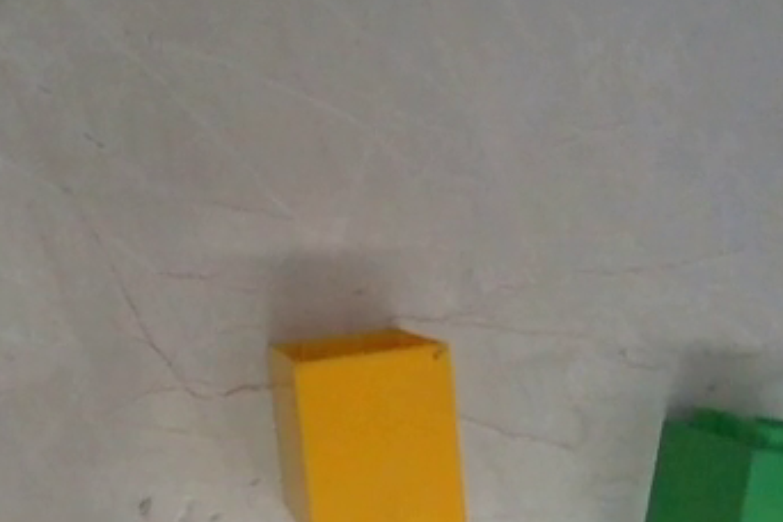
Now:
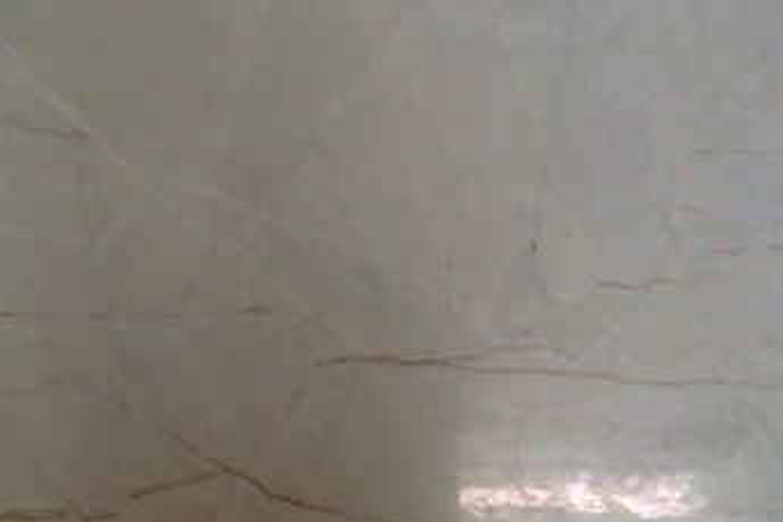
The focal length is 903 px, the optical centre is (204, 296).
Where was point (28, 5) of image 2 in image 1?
[273, 167]
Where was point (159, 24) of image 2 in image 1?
[322, 175]
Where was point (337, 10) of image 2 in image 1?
[390, 172]
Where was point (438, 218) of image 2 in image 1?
[431, 255]
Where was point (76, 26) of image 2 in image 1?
[291, 175]
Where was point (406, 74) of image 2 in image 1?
[416, 197]
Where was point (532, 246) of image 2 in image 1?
[471, 268]
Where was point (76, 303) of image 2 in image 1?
[284, 287]
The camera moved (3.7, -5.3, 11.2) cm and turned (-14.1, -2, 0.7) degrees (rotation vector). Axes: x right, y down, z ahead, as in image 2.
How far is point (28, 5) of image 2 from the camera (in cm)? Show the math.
Same point in image 1: (273, 167)
Lens distortion: small
Without the rotation = (273, 167) rotated by (14.1, 2, -0.7) degrees = (308, -75)
Parallax in x = 308 - 28 = 280 px
Pixels from centre = 308 - 204 = 104 px
Depth = (focal length * move right - pixels from centre * move ahead) / parallax = (903 * 3.7 - 104 * 11.2) / 280 = (3341.1 - 1164.8) / 280 = 2176.3 / 280 = 7.8 cm
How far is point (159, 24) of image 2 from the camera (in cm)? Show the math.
Same point in image 1: (322, 175)
Lens distortion: small
Without the rotation = (322, 175) rotated by (14.1, 2, -0.7) degrees = (360, -67)
Parallax in x = 360 - 159 = 201 px
Pixels from centre = 360 - 204 = 156 px
Depth = (focal length * move right - pixels from centre * move ahead) / parallax = (903 * 3.7 - 156 * 11.2) / 201 = (3341.1 - 1747.2) / 201 = 1593.9 / 201 = 7.9 cm
